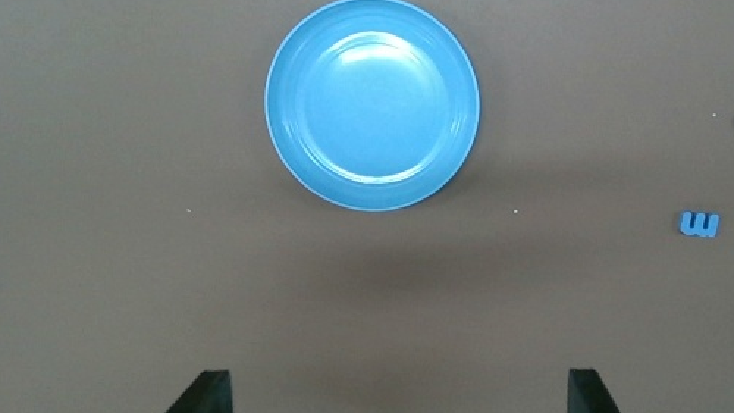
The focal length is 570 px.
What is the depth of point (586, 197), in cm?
56.3
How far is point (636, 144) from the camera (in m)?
0.554
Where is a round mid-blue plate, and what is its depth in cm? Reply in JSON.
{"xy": [372, 90], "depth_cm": 54.0}
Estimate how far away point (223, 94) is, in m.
0.545
